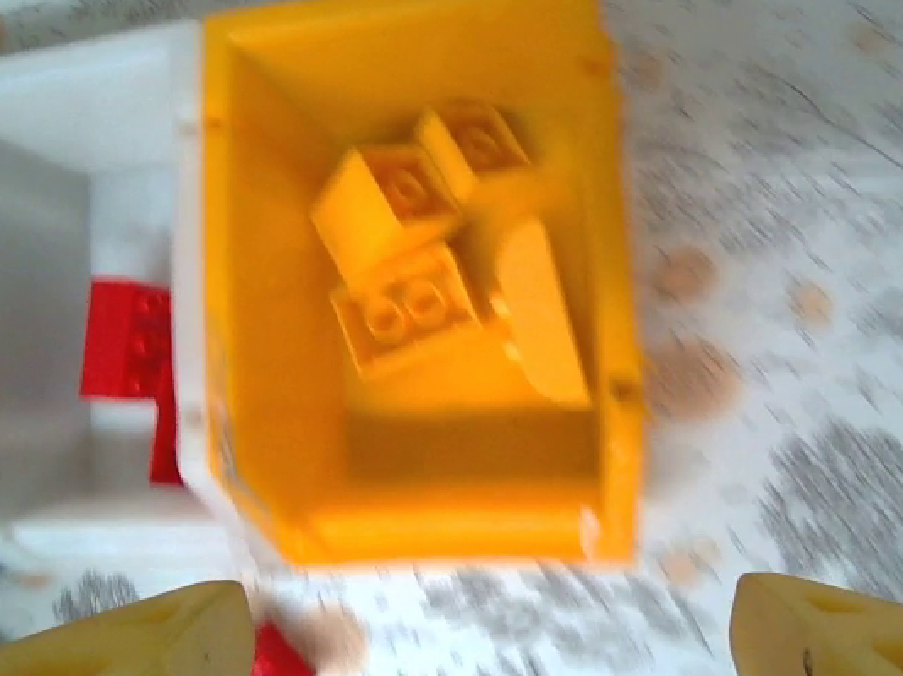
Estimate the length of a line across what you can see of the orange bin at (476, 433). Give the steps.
Real size ≈ 12.4 cm
Edge pixels: (202, 270), (627, 256)
Apparent size = √((627 − 202)² + (270 − 256)²) = 425 px
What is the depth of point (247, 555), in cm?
22.9
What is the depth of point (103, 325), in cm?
25.3
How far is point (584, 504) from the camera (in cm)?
20.8
